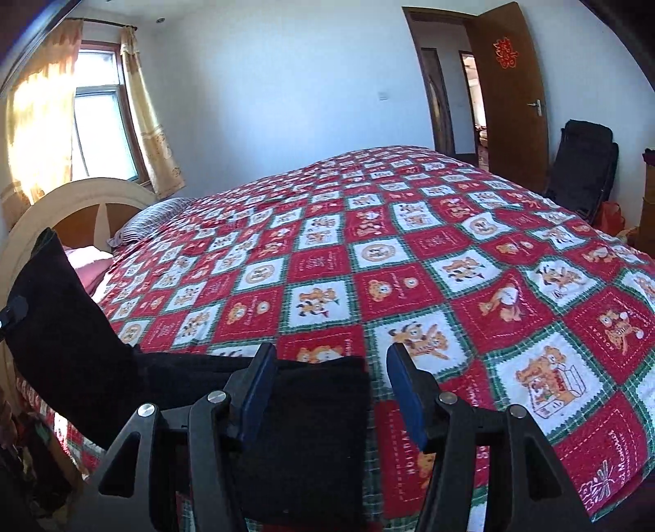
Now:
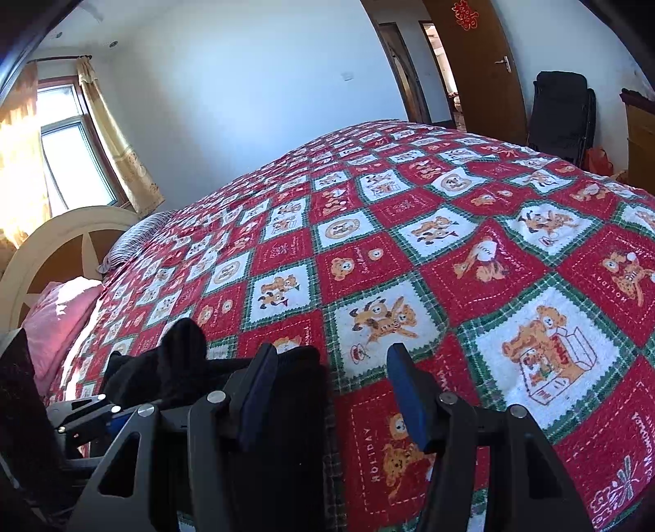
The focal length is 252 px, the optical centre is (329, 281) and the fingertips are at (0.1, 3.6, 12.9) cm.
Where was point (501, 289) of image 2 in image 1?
[518, 329]
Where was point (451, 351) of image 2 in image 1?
[478, 373]
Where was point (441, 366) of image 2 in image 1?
[470, 383]
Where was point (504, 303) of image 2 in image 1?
[519, 340]
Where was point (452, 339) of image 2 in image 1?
[479, 364]
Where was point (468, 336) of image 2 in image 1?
[491, 363]
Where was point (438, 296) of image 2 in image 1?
[466, 328]
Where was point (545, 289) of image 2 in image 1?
[552, 333]
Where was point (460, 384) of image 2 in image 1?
[483, 398]
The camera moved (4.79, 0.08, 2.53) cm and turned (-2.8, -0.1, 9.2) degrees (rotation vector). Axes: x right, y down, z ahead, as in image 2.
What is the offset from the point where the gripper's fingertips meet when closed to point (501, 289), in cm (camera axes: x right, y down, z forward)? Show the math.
Same point in image 1: (518, 329)
Lens distortion: too large to triangulate
Depth ~ 15.0 cm
Right of the camera ~ 12.3 cm
Down from the camera ~ 0.6 cm
From the fingertips = (right, down, depth) - fingertips = (12.3, 0.6, 15.0) - (0.1, 3.6, 12.9) = (12.2, -3.0, 2.1) cm
Between the fingers? no
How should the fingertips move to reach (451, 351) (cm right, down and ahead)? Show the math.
Same point in image 1: (478, 373)
Lens distortion: too large to triangulate
Depth ~ 13.5 cm
Right of the camera ~ 7.3 cm
Down from the camera ~ 4.2 cm
From the fingertips = (right, down, depth) - fingertips = (7.3, 4.2, 13.5) - (0.1, 3.6, 12.9) = (7.2, 0.6, 0.6) cm
Between the fingers? no
